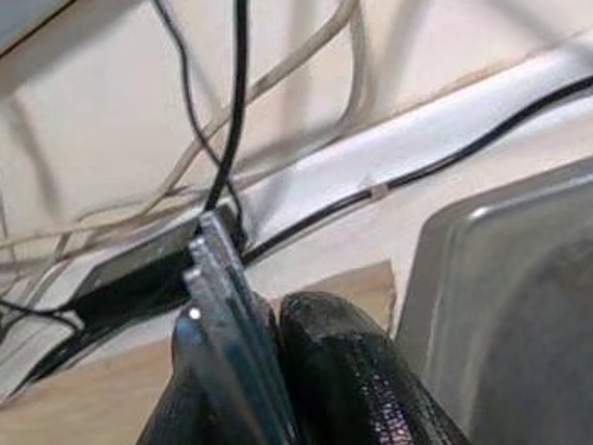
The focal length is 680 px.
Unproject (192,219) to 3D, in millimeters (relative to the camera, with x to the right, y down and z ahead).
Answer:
(-75, -2, 480)

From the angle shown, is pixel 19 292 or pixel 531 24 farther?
pixel 19 292

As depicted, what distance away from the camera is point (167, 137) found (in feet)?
1.535

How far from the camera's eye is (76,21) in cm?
44.6

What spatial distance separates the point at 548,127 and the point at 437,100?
6.6cm

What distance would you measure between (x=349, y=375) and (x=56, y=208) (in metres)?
0.509

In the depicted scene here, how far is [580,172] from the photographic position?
0.331 m

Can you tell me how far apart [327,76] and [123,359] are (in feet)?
0.714

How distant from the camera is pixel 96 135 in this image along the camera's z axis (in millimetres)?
486

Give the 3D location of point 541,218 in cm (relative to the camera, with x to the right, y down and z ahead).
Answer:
(11.0, -0.2, 31.9)

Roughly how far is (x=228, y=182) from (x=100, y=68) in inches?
4.82

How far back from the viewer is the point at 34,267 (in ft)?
1.862

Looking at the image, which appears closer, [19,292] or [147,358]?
[147,358]

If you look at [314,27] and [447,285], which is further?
[314,27]

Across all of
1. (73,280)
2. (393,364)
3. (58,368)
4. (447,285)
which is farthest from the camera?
(73,280)

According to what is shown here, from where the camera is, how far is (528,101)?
1.299 feet

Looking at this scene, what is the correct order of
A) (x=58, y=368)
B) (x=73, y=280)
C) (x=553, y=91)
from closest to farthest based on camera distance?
1. (x=553, y=91)
2. (x=58, y=368)
3. (x=73, y=280)

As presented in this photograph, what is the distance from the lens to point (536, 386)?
273mm

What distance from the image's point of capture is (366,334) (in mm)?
78

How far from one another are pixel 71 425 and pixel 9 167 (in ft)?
0.818

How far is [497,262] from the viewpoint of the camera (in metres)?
0.308

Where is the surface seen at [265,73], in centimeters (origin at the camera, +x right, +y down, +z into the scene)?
(-2.0, -9.2, 42.3)

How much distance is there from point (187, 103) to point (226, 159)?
0.050m
